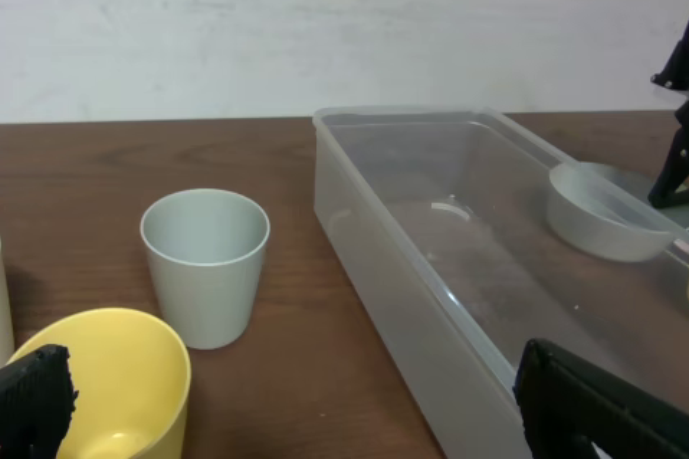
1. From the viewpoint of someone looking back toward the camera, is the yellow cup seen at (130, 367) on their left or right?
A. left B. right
B. right
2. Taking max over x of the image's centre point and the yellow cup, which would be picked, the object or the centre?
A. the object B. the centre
B. the centre
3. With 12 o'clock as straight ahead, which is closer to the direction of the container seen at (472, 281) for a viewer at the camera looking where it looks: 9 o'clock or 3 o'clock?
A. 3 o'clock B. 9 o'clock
A. 3 o'clock
